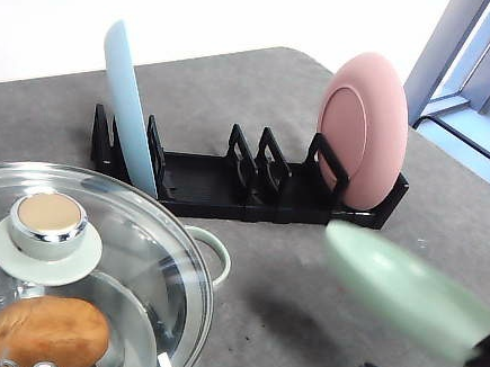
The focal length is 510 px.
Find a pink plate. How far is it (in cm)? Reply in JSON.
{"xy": [363, 112], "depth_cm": 61.5}
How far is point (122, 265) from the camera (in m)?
0.471
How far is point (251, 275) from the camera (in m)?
0.611
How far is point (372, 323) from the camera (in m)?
0.599
